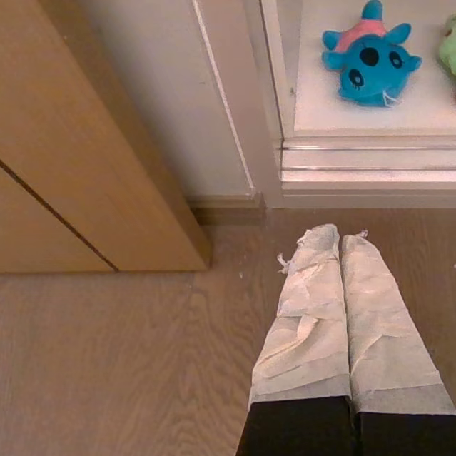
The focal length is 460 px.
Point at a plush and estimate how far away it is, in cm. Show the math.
Position in the image: (367, 54)
Edge pixels: (340, 82), (410, 33)
Span in pixels = √((410 - 340)² + (82 - 33)²) = 85 px
True span ≈ 15.5 cm
Distance from the camera = focal length · true span / span in pixels = 460 · 15.5 / 85 = 83.9 cm
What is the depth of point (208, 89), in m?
0.581
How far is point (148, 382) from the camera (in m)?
0.756
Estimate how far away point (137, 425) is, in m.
0.729
